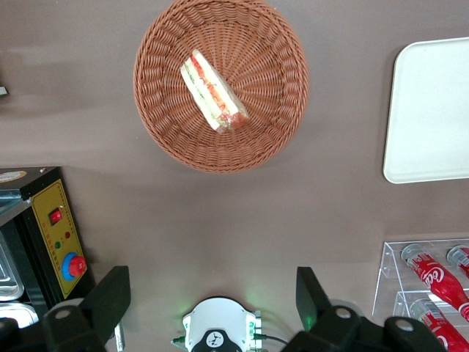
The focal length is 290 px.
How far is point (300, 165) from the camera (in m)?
0.581
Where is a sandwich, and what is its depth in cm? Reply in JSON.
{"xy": [213, 91], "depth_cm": 43.6}
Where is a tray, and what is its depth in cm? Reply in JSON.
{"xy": [432, 110], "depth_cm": 53.8}
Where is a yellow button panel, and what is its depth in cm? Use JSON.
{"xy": [59, 243], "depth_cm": 57.2}
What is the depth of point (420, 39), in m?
0.493
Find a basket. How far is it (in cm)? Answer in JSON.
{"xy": [162, 128], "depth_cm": 51.6}
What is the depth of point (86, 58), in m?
0.506
